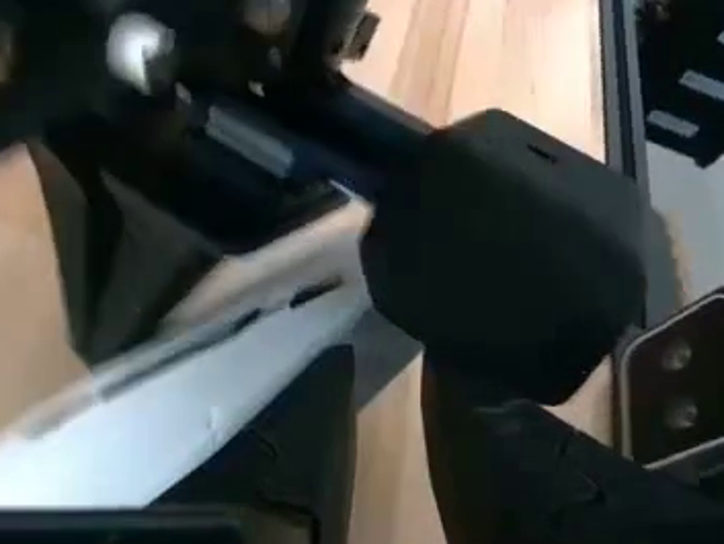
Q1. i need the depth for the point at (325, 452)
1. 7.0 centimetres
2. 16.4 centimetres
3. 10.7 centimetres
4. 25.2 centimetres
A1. 1. 7.0 centimetres

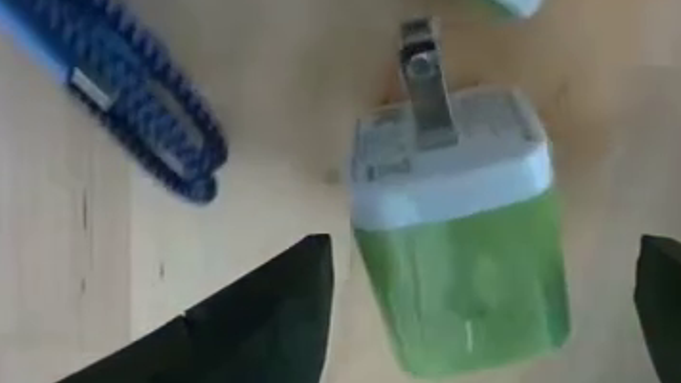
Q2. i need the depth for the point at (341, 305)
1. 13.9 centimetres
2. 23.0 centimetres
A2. 1. 13.9 centimetres

